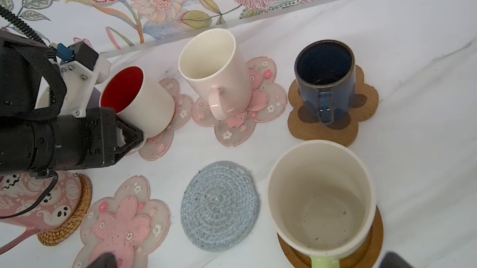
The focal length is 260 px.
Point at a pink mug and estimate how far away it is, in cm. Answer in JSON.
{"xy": [212, 61], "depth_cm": 37.7}
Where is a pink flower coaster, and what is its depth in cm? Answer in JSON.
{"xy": [125, 224], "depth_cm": 37.8}
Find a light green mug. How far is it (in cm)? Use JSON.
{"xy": [322, 194], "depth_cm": 28.8}
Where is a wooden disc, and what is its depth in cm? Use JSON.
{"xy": [356, 265], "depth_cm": 25.8}
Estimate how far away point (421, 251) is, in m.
0.25
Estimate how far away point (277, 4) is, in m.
0.52
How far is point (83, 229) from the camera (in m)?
0.40
